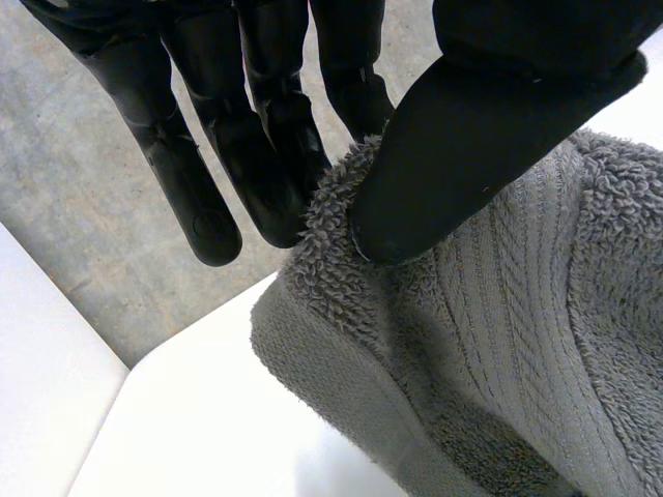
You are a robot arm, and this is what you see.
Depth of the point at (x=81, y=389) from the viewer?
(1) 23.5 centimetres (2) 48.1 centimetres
2
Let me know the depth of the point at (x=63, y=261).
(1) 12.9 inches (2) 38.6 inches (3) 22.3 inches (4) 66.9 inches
3
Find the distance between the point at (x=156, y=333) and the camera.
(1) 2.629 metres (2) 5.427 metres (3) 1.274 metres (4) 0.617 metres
4
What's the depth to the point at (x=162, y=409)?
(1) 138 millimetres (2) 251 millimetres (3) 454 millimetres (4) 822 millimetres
3
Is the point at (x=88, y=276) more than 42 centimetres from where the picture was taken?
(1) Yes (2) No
1
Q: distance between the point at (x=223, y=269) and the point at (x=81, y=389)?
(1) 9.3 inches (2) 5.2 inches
1
